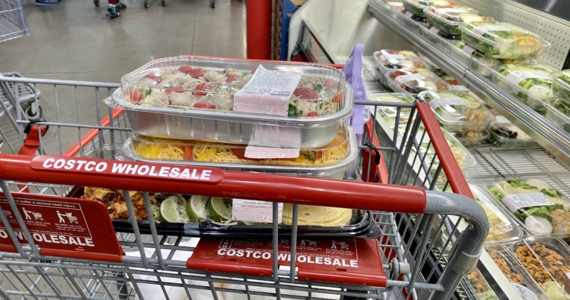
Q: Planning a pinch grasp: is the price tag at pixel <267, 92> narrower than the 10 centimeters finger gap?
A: yes
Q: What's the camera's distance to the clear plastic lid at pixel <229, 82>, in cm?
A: About 62.8 centimeters.
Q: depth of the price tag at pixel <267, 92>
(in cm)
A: Roughly 56.9 centimeters from the viewpoint.
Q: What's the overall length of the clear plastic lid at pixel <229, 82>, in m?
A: I'd put the clear plastic lid at pixel <229, 82> at 0.306 meters.
